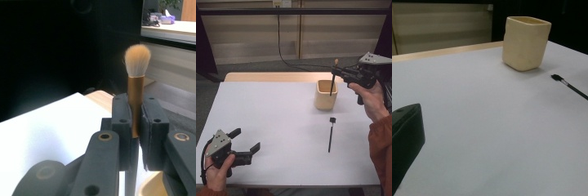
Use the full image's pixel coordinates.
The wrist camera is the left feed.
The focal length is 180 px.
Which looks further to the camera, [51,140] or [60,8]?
[60,8]

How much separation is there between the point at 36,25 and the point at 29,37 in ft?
0.288

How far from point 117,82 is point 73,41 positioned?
1.661ft

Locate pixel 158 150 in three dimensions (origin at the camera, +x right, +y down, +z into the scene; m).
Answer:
(0.027, 0.023, 0.076)

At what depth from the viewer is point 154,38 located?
3.676 feet

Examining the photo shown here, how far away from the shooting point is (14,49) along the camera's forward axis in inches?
46.49

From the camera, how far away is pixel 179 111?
165.9cm

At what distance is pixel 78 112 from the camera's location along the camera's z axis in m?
0.570

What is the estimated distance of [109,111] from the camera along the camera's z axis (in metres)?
0.591

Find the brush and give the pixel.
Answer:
[135, 82]

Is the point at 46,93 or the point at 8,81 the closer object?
the point at 8,81

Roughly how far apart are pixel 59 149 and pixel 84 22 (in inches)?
48.39

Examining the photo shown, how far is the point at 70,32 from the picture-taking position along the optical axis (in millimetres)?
1382

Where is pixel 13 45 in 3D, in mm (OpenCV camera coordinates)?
(-523, -330, 1173)

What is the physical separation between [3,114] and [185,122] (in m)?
1.451

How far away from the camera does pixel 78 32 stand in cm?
142.6

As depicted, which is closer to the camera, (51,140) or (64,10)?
(51,140)

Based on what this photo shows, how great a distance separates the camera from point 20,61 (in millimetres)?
1227
